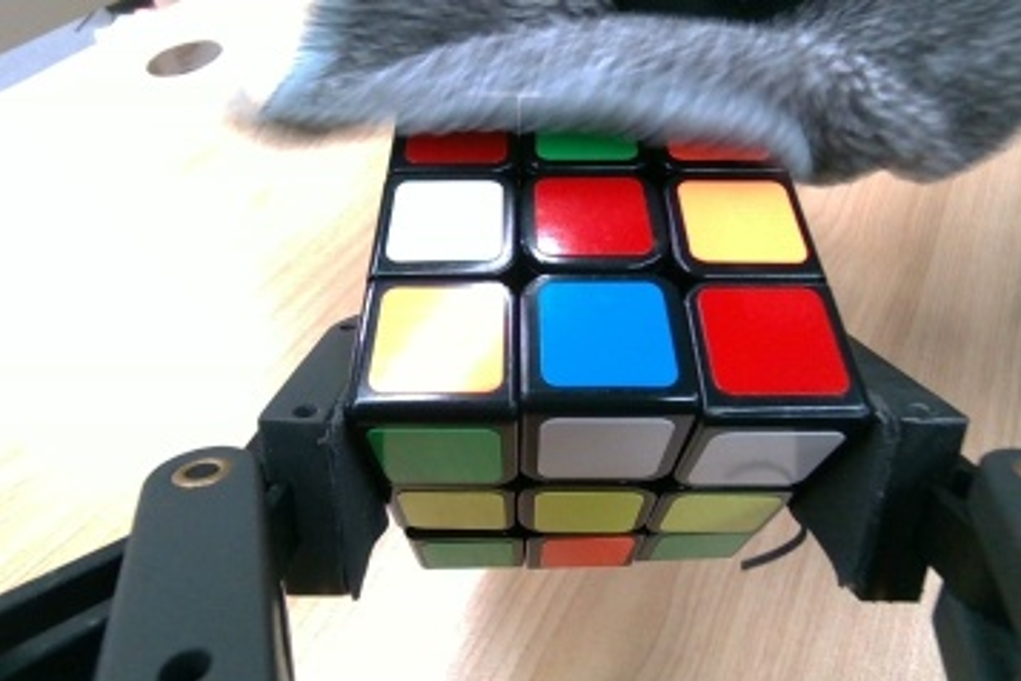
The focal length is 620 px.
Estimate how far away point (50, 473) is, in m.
0.201
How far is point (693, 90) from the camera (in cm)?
10.2
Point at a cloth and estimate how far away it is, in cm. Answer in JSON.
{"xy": [862, 87], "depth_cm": 10.2}
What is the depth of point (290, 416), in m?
0.072
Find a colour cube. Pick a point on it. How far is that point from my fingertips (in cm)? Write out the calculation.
Where the fingertips would meet: at (569, 353), depth ≈ 11.2 cm
Colour cube: at (604, 393), depth ≈ 7.1 cm
Forward = object depth − fingertip depth = 7.1 − 11.2 = -4.1 cm
Right of the fingertips ≈ 0.1 cm
Down from the fingertips ≈ 0.4 cm
Total distance = √(forward² + right² + down²) = √((-4.1)² + 0.1² + 0.4²) = 4.1 cm
